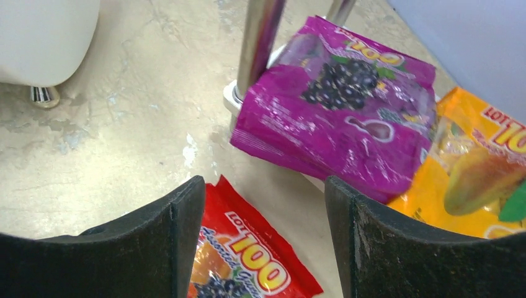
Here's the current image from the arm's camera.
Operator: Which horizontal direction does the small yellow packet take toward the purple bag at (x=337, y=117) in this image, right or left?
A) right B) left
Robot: B)
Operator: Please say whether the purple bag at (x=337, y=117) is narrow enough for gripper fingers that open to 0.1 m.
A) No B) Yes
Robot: A)
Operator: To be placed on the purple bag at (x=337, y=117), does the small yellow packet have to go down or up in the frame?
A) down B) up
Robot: B)
